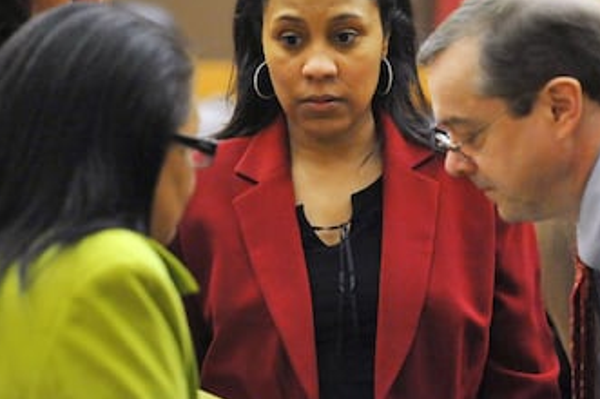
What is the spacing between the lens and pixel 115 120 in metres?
3.89

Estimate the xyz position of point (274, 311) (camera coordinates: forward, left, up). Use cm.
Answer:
(566, 4, -18)

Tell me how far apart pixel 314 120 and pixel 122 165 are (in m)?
2.07

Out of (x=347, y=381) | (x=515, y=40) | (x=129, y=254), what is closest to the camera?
(x=129, y=254)

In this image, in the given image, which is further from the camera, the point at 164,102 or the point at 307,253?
the point at 307,253

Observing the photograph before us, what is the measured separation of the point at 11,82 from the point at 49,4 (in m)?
1.66

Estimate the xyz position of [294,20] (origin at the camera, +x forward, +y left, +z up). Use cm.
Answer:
(595, 1, 30)

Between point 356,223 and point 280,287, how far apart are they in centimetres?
24

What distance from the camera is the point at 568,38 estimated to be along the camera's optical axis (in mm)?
4785

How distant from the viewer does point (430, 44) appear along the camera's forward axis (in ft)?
16.6

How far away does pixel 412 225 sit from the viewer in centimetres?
580

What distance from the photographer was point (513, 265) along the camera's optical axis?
5863 millimetres

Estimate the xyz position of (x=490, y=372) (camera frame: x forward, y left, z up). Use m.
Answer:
(5.82, -0.32, -0.29)

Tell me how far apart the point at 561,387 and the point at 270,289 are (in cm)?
84

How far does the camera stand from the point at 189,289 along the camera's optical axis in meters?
4.16

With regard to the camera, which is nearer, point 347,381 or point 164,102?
point 164,102

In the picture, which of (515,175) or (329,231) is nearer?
(515,175)

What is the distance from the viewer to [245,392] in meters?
5.67

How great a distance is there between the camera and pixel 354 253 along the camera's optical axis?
581cm

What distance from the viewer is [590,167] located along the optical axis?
4.83 meters

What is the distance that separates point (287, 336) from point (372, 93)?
629 mm

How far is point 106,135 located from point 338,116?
6.87ft

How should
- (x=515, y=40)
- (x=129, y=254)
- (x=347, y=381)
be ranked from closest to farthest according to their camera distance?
(x=129, y=254), (x=515, y=40), (x=347, y=381)
